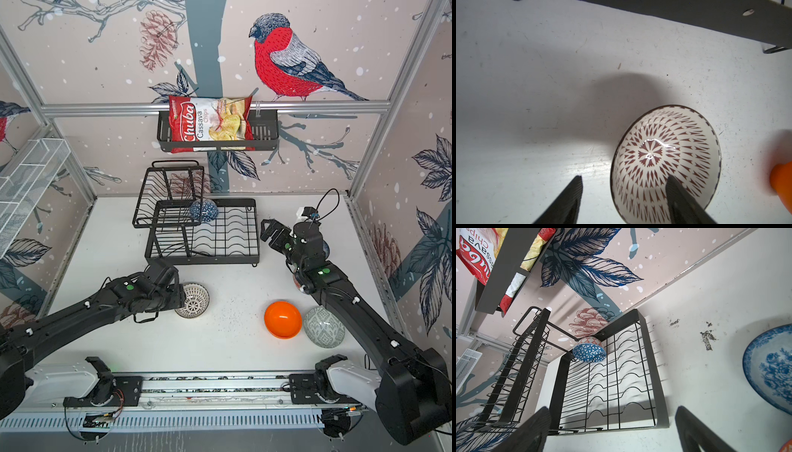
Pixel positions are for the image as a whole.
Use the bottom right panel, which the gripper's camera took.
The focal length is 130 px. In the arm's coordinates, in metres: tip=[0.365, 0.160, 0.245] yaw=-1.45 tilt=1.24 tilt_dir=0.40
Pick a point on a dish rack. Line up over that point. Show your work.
Dish rack: pixel (658, 385)
Where the gripper would land: (691, 432)
Gap right in the image ≈ -0.027 m
Gap up in the image ≈ 0.078 m
Image right, in the arm's axes = (cos(yaw), sin(yaw)) = (cos(-1.45), sin(-1.45)) = (0.121, -0.993)
Image up, in the arm's axes = (-sin(yaw), cos(yaw)) = (0.993, 0.121)
Move = gap right × image right + gap up × image up = -0.027 × (0.121, -0.993) + 0.078 × (0.993, 0.121) = (0.074, 0.036) m
Target = tip + move = (0.365, 0.160) + (0.074, 0.036) = (0.439, 0.196) m
Length of the move = √(0.074² + 0.036²) = 0.082 m
Lined up to begin with (within 0.02 m)? 0.082 ≥ 0.02, so no
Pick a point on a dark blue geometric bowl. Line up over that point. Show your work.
Dark blue geometric bowl: pixel (589, 352)
Where the gripper would land: (691, 432)
Gap right in the image ≈ -0.233 m
Gap up in the image ≈ 0.231 m
Image right, in the arm's axes = (cos(yaw), sin(yaw)) = (cos(-1.45), sin(-1.45)) = (0.121, -0.993)
Image up, in the arm's axes = (-sin(yaw), cos(yaw)) = (0.993, 0.121)
Move = gap right × image right + gap up × image up = -0.233 × (0.121, -0.993) + 0.231 × (0.993, 0.121) = (0.201, 0.259) m
Target = tip + move = (0.365, 0.160) + (0.201, 0.259) = (0.566, 0.419) m
Length of the move = √(0.201² + 0.259²) = 0.328 m
Lined up to begin with (within 0.02 m)? 0.328 ≥ 0.02, so no
